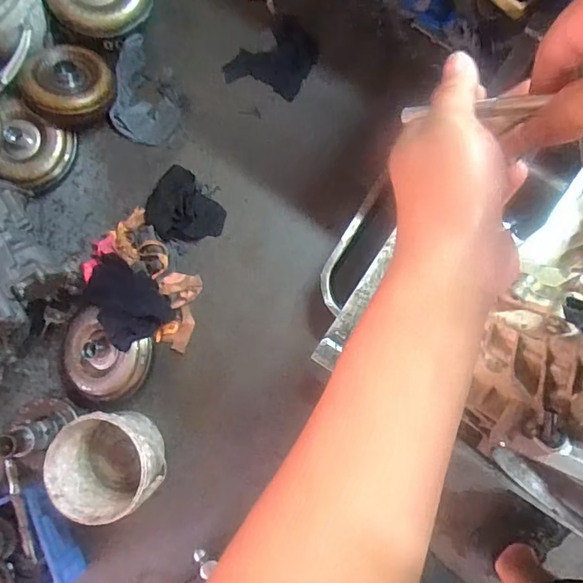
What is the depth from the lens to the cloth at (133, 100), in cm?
132.2
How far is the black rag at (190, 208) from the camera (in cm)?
127.3
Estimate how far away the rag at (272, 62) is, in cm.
132.2
